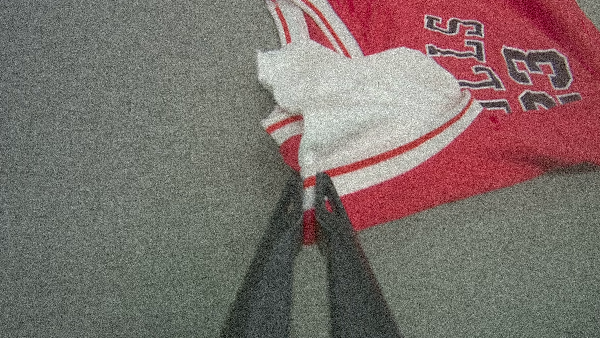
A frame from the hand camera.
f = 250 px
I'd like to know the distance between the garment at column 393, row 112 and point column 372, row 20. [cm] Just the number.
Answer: 10.7
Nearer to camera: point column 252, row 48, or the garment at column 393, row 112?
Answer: garment at column 393, row 112
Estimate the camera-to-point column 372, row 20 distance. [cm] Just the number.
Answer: 20.1
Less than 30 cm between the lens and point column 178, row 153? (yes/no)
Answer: yes
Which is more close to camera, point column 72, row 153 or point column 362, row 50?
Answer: point column 72, row 153
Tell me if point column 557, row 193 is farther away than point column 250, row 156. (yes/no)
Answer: yes
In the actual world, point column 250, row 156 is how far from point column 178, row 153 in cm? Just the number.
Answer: 4.2
